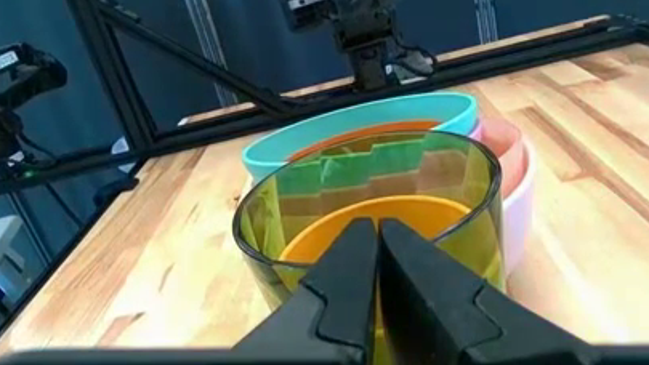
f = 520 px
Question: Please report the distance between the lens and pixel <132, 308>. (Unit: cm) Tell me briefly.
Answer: Seen from the camera, pixel <132, 308> lies at a depth of 43.5 centimetres.

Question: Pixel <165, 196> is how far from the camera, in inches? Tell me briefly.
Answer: The estimated depth of pixel <165, 196> from the camera is 25.0 inches.

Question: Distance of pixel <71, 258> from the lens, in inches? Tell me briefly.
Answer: Pixel <71, 258> has a depth from the camera of 21.6 inches.

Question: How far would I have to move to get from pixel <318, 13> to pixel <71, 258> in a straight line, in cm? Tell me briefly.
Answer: The distance of pixel <318, 13> from pixel <71, 258> is about 36.6 centimetres.

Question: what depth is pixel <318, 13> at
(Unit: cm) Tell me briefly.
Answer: Pixel <318, 13> lies at roughly 55.7 centimetres from the camera.

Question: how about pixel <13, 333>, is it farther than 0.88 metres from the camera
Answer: no

